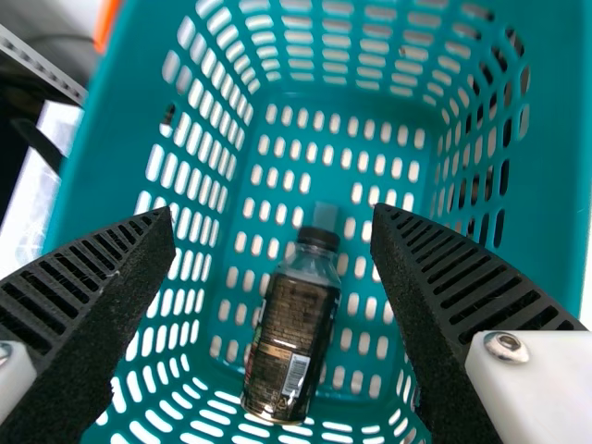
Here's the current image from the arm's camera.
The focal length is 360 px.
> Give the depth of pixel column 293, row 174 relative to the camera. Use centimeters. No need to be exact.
40 cm
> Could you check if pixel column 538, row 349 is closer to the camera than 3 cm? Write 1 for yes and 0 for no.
0
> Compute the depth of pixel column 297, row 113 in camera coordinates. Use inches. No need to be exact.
16 in
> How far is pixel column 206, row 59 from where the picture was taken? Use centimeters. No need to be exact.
29 cm
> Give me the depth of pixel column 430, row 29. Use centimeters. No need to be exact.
29 cm
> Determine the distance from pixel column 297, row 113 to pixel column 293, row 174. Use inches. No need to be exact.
3 in
